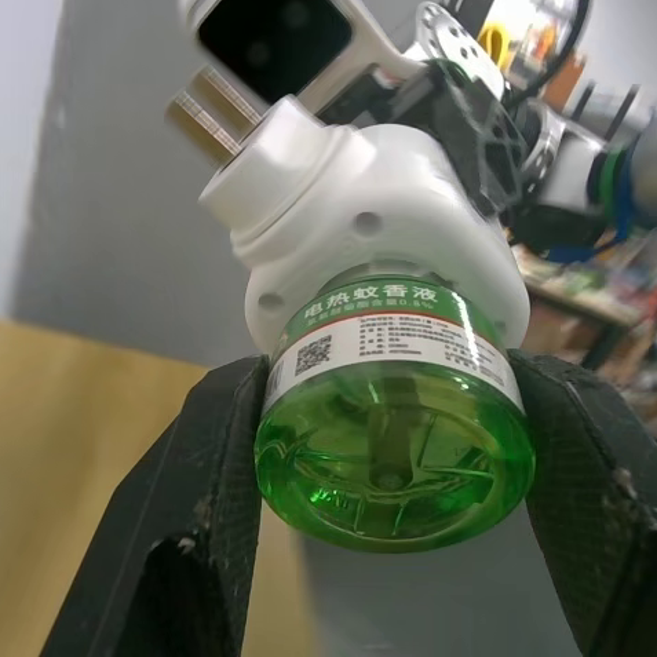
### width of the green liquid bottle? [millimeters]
37

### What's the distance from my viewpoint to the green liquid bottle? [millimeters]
77

